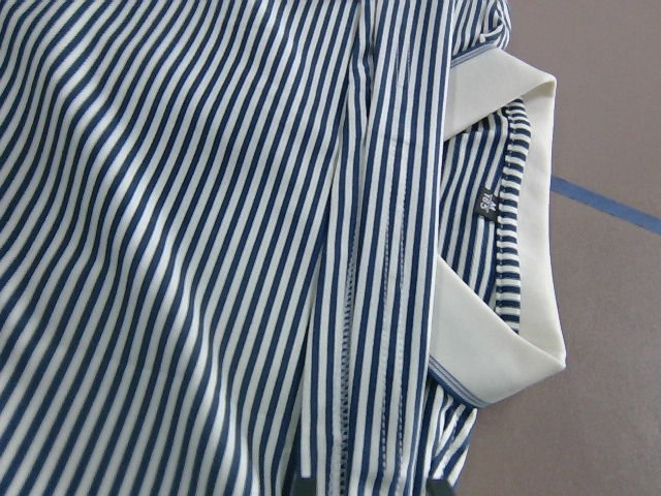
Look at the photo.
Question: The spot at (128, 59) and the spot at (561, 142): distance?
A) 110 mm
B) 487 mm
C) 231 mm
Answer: C

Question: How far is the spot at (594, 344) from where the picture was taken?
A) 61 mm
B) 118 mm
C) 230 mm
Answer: C

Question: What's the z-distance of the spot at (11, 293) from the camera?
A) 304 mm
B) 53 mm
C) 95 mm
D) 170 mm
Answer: D

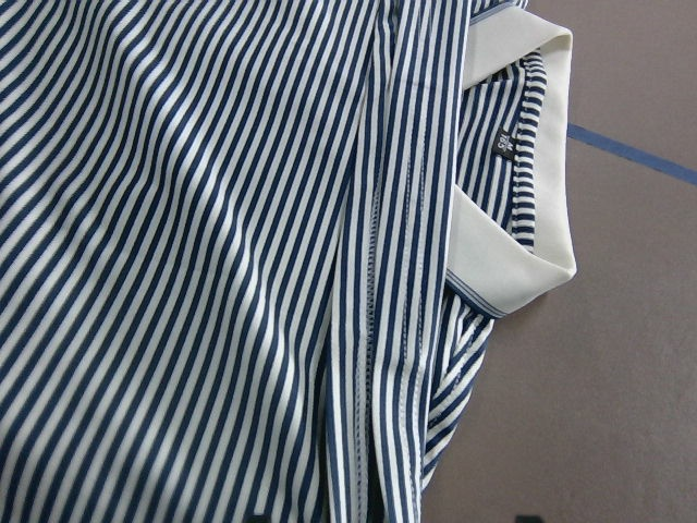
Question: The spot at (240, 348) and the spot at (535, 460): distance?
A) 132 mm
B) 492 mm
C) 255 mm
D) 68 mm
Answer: A

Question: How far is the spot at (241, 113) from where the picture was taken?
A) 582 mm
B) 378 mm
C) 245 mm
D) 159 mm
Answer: C

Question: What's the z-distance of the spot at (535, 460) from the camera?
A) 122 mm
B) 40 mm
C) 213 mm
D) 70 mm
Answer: C

